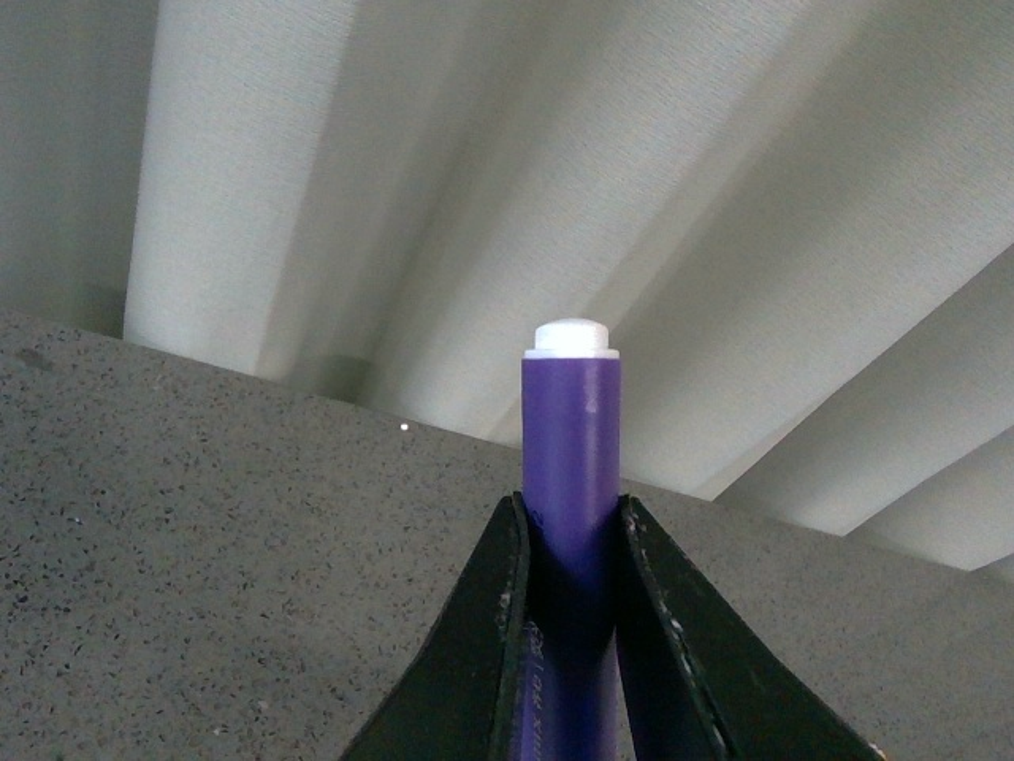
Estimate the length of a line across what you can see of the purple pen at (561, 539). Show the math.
Physical size ≈ 1.1 cm
Opposite edges: (532, 539), (613, 541)
Size in pixels = √((613 − 532)² + (541 − 539)²) = 81 px
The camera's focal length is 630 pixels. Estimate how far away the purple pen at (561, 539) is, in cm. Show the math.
Distance = focal length × physical size / size in pixels = 630 × 1.1 / 81 = 8.6 cm
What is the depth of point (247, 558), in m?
0.263
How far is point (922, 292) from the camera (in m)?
0.307
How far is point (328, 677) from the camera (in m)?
0.245
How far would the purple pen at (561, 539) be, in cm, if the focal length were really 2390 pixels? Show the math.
Distance = focal length × physical size / size in pixels = 2390 × 1.1 / 81 = 32.5 cm
